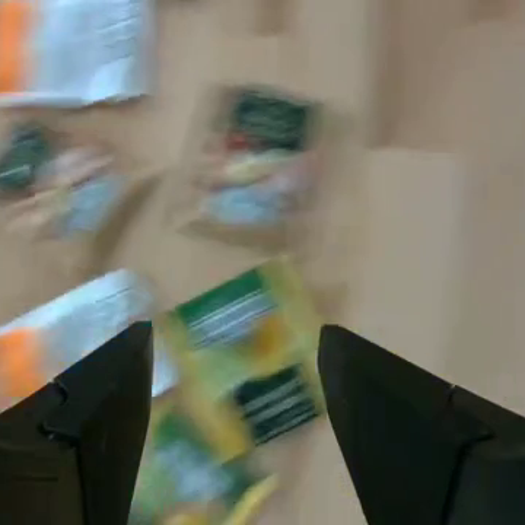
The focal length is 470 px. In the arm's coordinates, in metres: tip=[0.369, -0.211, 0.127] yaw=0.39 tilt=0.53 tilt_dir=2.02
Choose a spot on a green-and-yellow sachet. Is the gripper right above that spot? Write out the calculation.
Green-and-yellow sachet: pixel (241, 363)
Spot straight below the gripper: (232, 350)
Gap right in the image: about 0.004 m
Gap up in the image: about -0.006 m
Image right, in the arm's axes = (cos(yaw), sin(yaw)) = (cos(0.39), sin(0.39)) = (0.925, 0.380)
Image up, in the arm's axes = (-sin(yaw), cos(yaw)) = (-0.380, 0.925)
Move = gap right * image right + gap up * image up = 0.004 * (0.925, 0.380) + (-0.006) * (-0.380, 0.925) = (0.006, -0.004) m
New position = tip + move = (0.369, -0.211) + (0.006, -0.004) = (0.375, -0.215) m
Distance to move = sqrt(0.006^2 + (-0.004)^2) = 0.007 m
Lined up (within 0.02 m)? 0.007 < 0.02, so yes
